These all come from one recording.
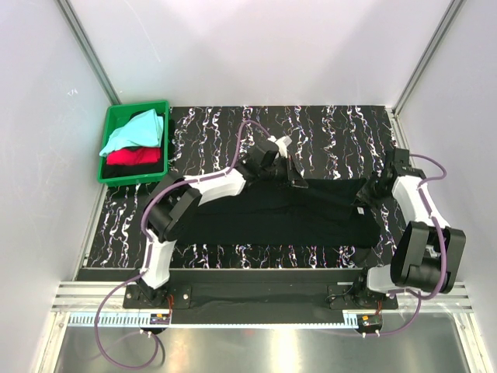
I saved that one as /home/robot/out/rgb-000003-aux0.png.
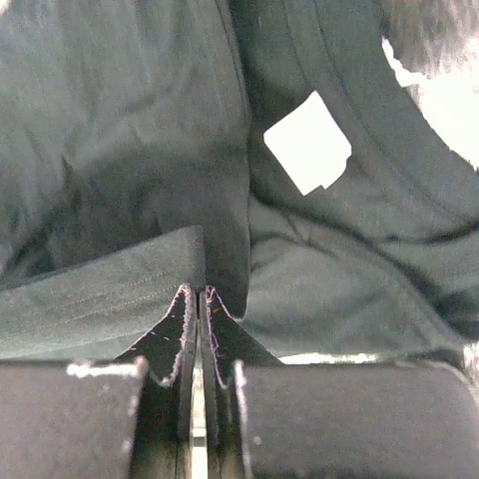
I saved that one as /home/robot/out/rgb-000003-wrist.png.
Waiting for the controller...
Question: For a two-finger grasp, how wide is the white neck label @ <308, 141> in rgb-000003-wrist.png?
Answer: 0.027 metres

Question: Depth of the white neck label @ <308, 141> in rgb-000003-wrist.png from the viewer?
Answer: 0.163 metres

